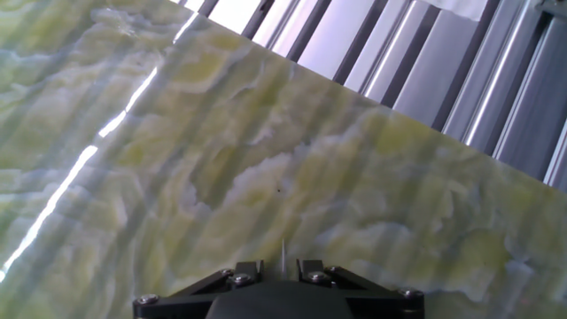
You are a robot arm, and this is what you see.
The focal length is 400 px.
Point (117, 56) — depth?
Roughly 12.0in.

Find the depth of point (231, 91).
Roughly 11.7in.

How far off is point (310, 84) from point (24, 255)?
Roughly 9.0in.

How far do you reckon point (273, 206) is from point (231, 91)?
Roughly 3.6in.

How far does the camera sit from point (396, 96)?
Roughly 11.6in.

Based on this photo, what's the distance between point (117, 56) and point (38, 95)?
Roughly 2.5in.

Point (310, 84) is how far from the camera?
Roughly 11.7in.

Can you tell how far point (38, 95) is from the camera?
Roughly 11.7in.

